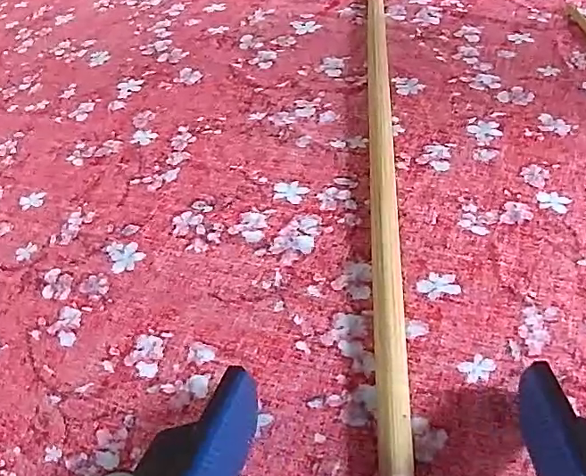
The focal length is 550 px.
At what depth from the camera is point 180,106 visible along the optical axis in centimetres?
20.6

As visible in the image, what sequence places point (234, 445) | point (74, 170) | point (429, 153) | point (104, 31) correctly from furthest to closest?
point (104, 31) → point (74, 170) → point (429, 153) → point (234, 445)

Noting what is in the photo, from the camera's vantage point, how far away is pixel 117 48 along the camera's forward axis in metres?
0.24

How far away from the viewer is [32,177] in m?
0.19

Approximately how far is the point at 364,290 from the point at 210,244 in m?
0.05

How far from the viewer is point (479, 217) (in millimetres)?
152

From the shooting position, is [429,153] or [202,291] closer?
[202,291]

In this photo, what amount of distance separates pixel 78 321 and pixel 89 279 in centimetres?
1.4

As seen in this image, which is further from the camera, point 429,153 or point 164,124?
point 164,124

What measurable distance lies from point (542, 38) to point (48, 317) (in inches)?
8.48

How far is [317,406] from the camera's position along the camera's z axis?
0.12 metres

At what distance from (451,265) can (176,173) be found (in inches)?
3.75

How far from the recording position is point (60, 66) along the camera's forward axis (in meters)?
0.24

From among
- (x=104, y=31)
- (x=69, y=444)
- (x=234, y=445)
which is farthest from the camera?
(x=104, y=31)

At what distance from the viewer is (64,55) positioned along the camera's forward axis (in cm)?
24.8

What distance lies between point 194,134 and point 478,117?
0.10 m

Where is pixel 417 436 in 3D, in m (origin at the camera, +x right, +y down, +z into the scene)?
(0.027, 0.045, 0.116)

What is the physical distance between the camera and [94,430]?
5.05 inches

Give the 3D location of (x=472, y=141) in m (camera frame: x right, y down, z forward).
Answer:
(0.058, -0.032, 0.172)

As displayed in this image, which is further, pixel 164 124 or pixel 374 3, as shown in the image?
pixel 374 3

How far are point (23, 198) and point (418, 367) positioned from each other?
15.1 cm

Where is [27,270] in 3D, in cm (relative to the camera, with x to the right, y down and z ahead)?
(-8.8, 1.0, 16.5)

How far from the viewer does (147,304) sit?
0.492 feet
